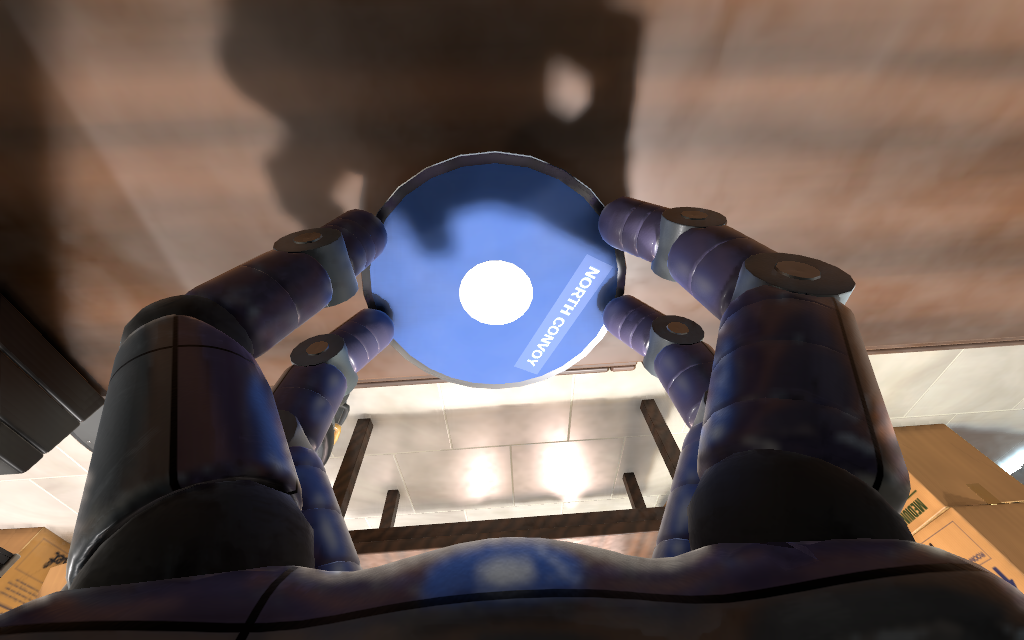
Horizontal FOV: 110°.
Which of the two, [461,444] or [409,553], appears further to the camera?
[461,444]

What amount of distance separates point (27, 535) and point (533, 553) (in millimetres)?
2617

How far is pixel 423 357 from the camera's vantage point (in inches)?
7.21

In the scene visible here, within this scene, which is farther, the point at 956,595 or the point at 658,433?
the point at 658,433

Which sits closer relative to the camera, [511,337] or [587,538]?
[511,337]

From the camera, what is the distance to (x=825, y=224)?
0.646 feet

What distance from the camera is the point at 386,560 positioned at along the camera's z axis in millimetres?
893

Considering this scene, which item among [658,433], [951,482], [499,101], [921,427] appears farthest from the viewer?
[921,427]

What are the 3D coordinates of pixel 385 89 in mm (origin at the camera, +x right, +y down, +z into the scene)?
(-53, -97, 150)

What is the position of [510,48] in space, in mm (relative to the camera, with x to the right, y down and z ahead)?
(-1, -110, 145)

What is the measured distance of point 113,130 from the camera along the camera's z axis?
153 millimetres

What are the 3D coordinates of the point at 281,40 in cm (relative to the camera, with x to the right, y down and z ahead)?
(-9.0, -10.9, 13.9)

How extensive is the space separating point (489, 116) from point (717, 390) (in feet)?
0.484

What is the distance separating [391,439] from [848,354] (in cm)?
142.6

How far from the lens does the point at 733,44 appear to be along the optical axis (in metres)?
0.149

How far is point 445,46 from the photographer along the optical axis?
14.3 cm

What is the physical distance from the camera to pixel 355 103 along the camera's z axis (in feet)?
0.501

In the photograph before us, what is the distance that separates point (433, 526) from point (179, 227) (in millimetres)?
980

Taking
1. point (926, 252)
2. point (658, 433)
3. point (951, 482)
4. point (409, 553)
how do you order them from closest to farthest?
1. point (926, 252)
2. point (409, 553)
3. point (658, 433)
4. point (951, 482)

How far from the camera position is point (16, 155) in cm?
15.6

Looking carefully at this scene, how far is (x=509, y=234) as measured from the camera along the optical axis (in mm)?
150

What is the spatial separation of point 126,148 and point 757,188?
0.969 feet

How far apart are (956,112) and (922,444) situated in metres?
1.925
